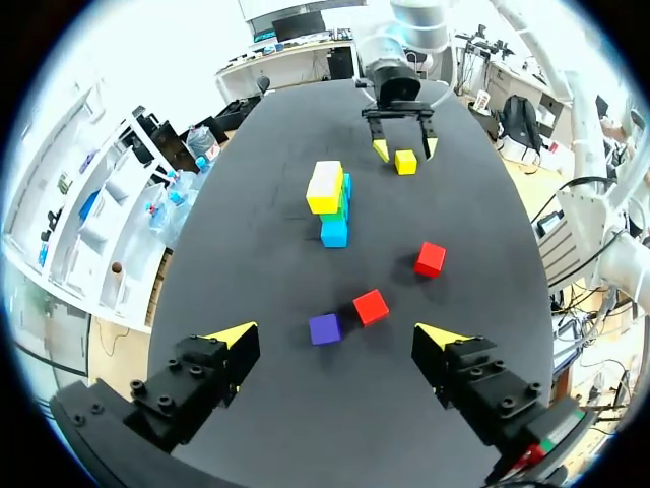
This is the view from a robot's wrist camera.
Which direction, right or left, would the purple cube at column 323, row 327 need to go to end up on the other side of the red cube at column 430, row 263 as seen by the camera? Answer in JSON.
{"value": "right"}
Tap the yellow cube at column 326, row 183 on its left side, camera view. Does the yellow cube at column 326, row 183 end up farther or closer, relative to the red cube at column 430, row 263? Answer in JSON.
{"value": "closer"}
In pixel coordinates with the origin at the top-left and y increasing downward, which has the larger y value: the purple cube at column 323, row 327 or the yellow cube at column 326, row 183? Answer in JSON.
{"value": "the purple cube"}
